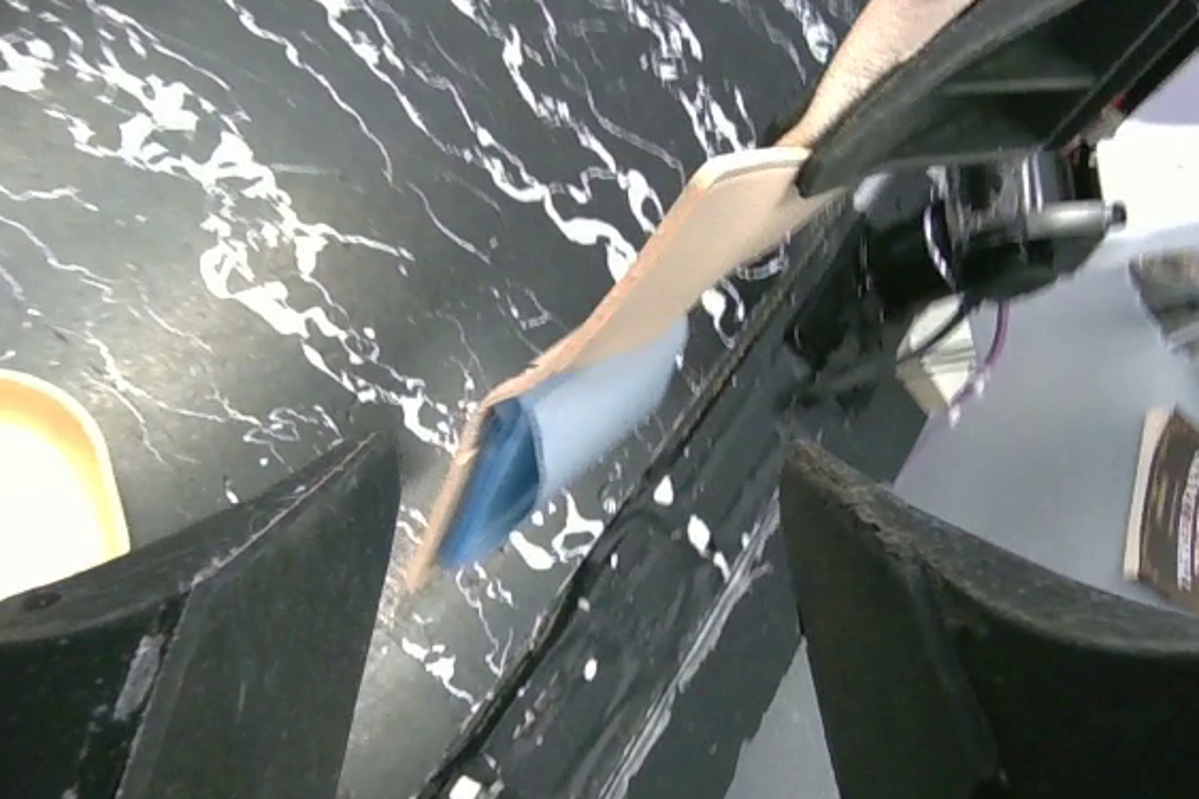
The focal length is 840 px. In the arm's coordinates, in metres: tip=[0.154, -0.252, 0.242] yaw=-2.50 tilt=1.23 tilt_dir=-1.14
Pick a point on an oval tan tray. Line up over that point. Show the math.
Oval tan tray: at (26, 510)
Spot straight below the gripper: (448, 491)
Offset right in the picture ~ -0.098 m
Offset up in the picture ~ 0.002 m
Picture right, in the arm's axes = (cos(yaw), sin(yaw)) = (cos(-2.50), sin(-2.50)) = (-0.801, -0.598)
Picture up, in the arm's axes = (-sin(yaw), cos(yaw)) = (0.598, -0.801)
Move = offset right * picture right + offset up * picture up = -0.098 * (-0.801, -0.598) + 0.002 * (0.598, -0.801) = (0.080, 0.057) m
Goal = tip + move = (0.154, -0.252) + (0.080, 0.057) = (0.234, -0.195) m
Distance to move = sqrt(0.080**2 + 0.057**2) = 0.098 m
Lined up before moving (within 0.02 m)? 0.098 >= 0.02, so no
